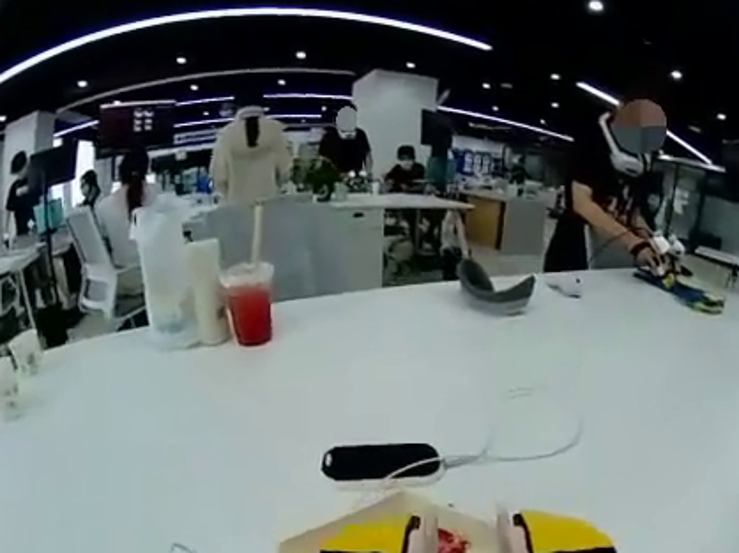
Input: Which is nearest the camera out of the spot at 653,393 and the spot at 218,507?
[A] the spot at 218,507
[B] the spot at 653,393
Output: A
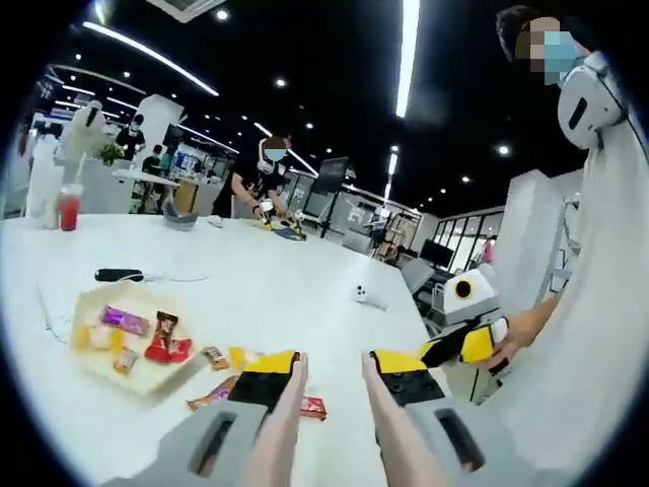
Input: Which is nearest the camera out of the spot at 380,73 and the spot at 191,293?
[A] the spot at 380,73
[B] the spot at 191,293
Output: B
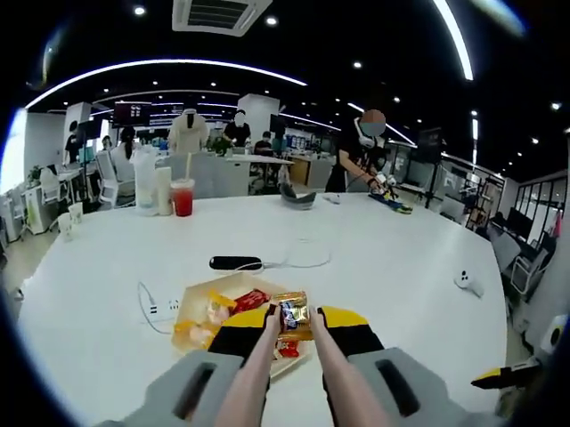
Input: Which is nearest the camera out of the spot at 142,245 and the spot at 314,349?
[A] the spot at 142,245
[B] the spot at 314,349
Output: B
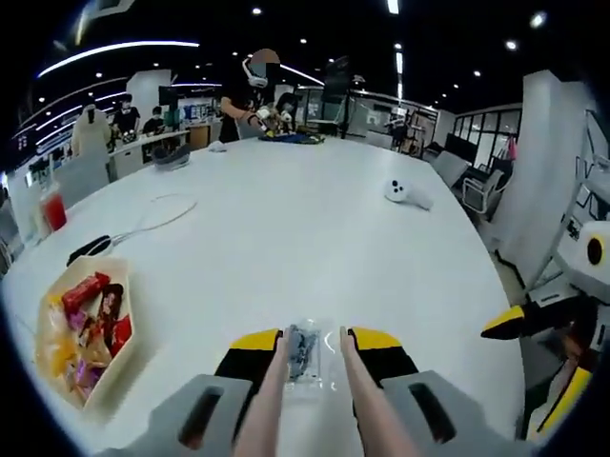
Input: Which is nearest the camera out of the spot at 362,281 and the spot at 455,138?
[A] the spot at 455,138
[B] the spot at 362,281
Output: B
